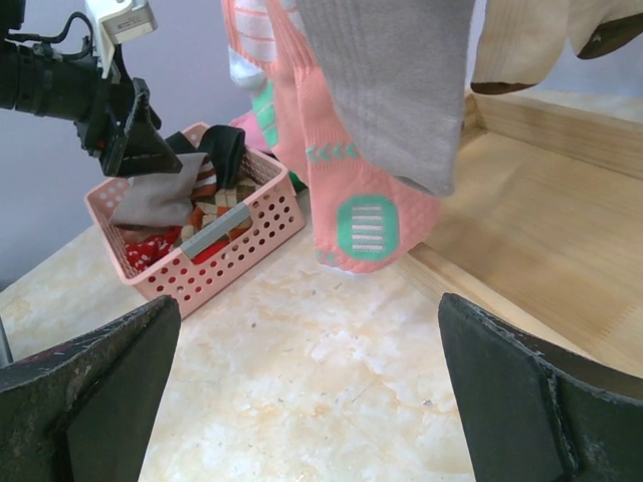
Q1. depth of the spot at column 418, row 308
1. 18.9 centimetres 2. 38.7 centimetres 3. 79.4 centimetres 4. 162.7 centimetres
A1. 2

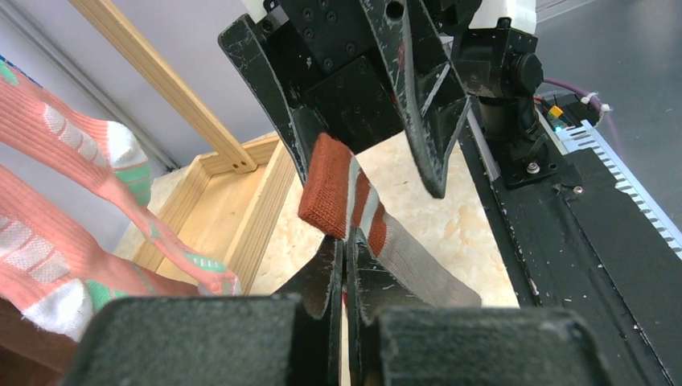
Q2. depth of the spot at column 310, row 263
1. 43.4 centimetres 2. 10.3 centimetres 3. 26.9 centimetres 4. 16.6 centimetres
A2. 2

